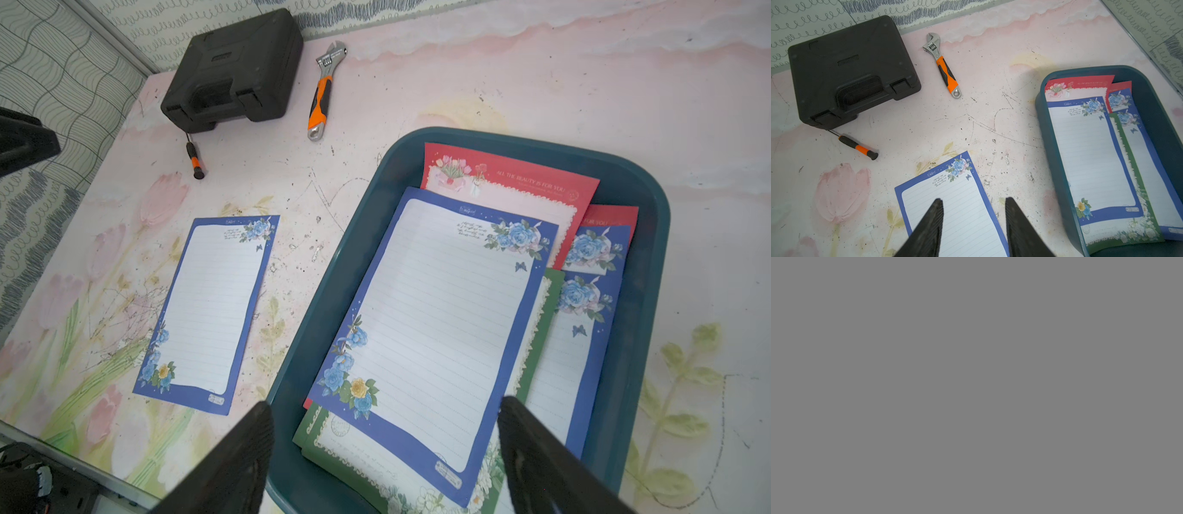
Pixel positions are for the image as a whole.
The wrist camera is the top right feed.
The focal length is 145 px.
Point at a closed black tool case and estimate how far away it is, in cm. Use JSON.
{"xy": [846, 71], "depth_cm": 30.2}
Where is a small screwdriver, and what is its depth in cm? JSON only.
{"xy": [857, 145], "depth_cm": 31.3}
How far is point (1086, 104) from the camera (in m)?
0.353
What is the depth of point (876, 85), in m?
0.311
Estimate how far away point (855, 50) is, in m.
0.316
